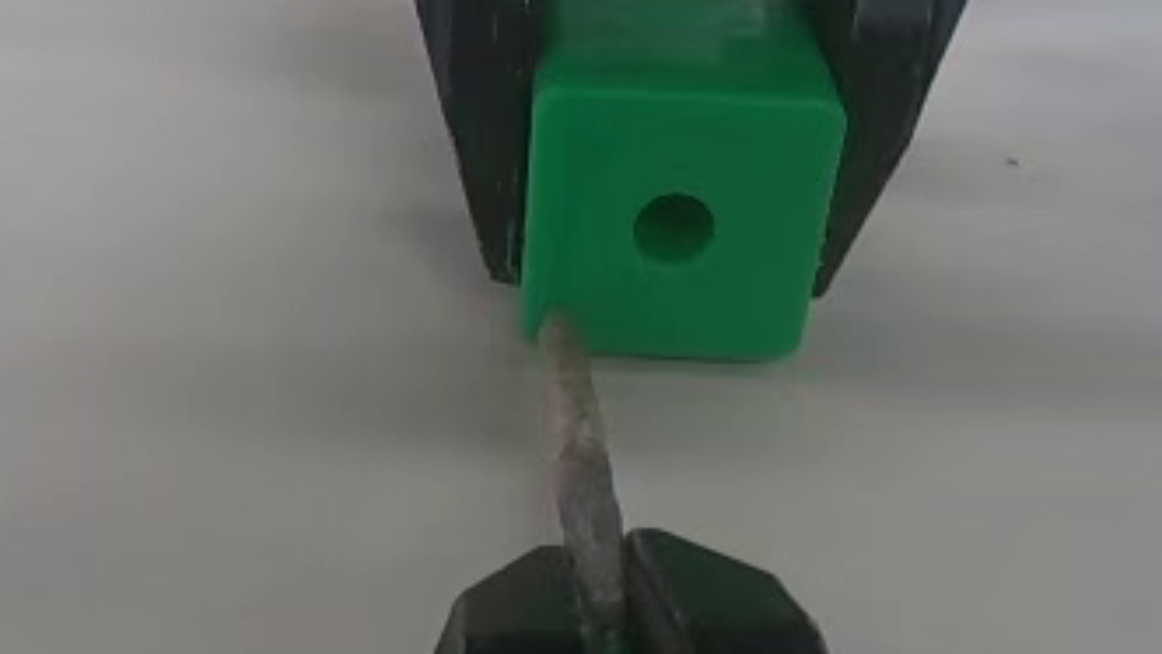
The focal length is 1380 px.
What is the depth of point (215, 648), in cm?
11.0
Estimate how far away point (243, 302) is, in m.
0.145
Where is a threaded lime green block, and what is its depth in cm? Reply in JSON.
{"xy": [684, 96], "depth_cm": 12.0}
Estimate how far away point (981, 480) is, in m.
0.127
